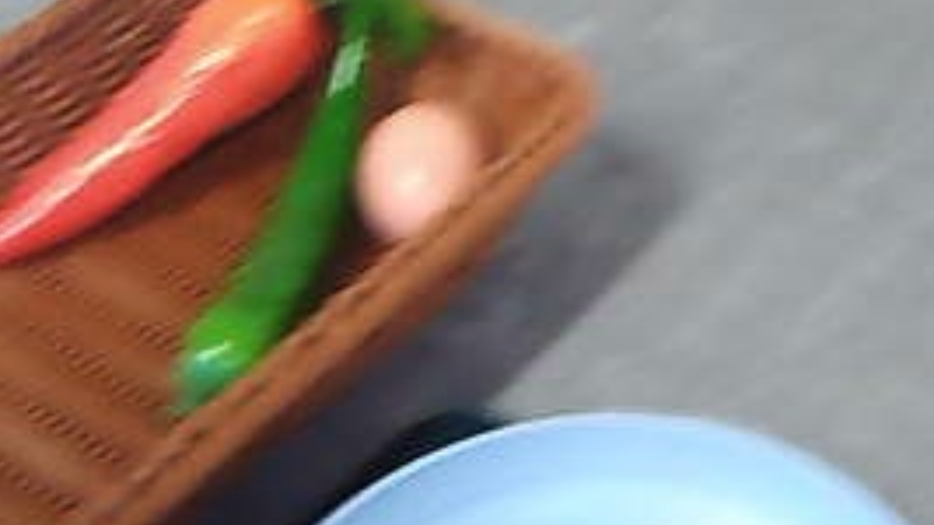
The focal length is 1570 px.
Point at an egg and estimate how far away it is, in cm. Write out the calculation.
Location: (425, 145)
Opposite edges: (359, 209), (467, 120)
Apparent size = sqrt((467 - 359)^2 + (209 - 120)^2) = 140 px
Real size: about 4.8 cm
Distance = focal length * real size / apparent size = 1570 * 4.8 / 140 = 53.8 cm
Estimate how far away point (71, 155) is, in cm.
52.8
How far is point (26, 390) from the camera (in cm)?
49.9
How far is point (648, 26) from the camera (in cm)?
65.9
